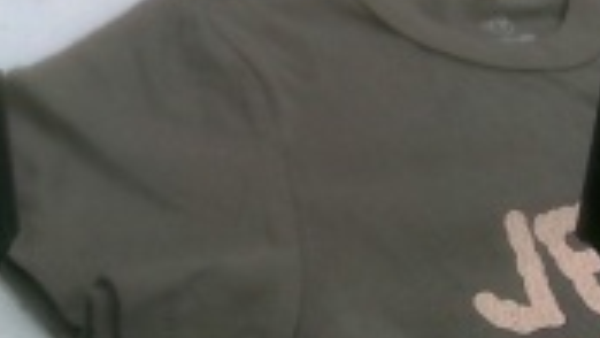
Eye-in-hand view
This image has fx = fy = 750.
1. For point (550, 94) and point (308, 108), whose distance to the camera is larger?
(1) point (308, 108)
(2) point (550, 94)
2
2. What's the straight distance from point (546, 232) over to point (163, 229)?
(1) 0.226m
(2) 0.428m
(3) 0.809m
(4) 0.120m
4
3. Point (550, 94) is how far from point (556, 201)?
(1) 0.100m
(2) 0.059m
2
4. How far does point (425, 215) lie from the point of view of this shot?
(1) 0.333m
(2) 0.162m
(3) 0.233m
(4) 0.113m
3
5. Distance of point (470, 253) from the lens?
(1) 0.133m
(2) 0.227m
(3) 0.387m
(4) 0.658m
2
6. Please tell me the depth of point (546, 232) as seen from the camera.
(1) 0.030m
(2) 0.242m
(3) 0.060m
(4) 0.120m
2
